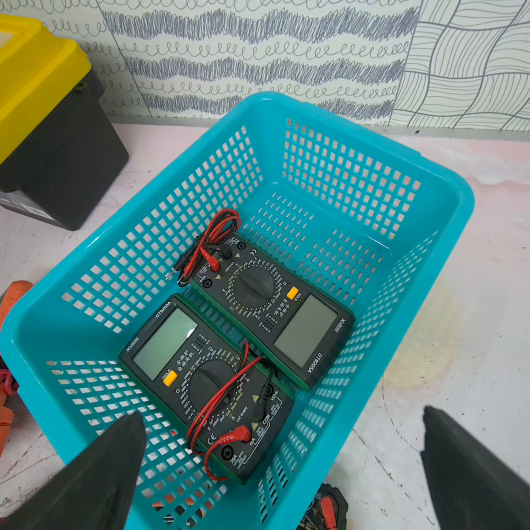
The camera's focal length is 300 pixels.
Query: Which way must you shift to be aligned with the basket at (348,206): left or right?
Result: Right
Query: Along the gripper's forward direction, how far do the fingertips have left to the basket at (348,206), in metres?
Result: 0.291 m
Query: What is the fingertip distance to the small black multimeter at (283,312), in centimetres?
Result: 20.8 cm
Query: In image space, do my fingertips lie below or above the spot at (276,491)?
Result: Above
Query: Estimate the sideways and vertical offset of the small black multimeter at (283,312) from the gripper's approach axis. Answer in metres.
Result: Right: 0.003 m / down: 0.092 m
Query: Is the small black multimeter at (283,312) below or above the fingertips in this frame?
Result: Above
